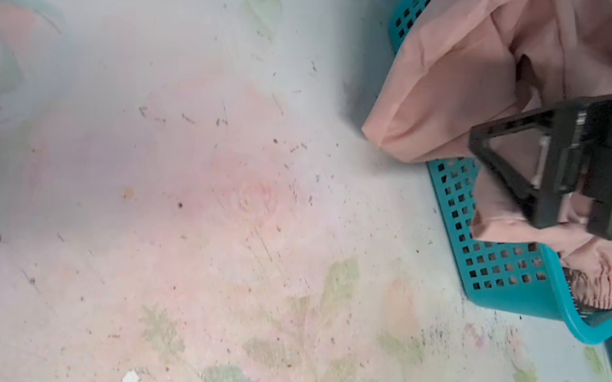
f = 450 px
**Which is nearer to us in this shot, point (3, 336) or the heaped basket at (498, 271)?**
point (3, 336)

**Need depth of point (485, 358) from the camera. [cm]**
roughly 42.1 centimetres

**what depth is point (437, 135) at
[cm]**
roughly 36.7 centimetres

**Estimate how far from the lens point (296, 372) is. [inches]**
roughly 12.1 inches

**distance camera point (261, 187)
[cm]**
roughly 33.5 centimetres

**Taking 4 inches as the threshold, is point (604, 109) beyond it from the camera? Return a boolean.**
true

